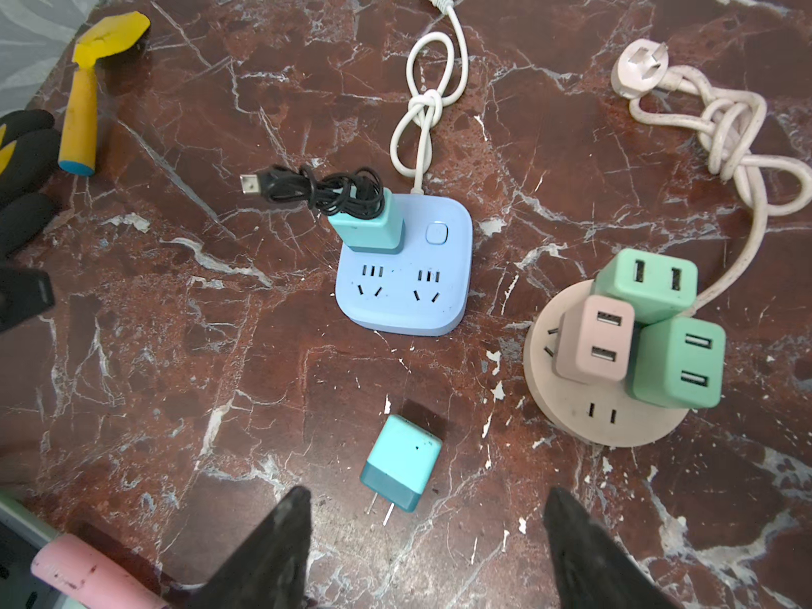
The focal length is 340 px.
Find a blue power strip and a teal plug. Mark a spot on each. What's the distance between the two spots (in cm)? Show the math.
Blue power strip: pixel (400, 293), depth ~ 24.7 cm
Teal plug: pixel (677, 379), depth ~ 17.0 cm
Difference in the image plane ~ 14.9 cm
Depth difference = 24.7 - 17.0 = 7.7 cm
Distance = sqrt(difference in the image plane**2 + depth difference**2) = sqrt(14.9**2 + 7.7**2) = 16.8 cm
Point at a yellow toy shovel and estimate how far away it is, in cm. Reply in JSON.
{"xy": [116, 32], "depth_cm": 37.6}
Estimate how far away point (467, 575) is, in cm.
22.5
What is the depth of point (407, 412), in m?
0.256
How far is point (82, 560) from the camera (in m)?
0.241
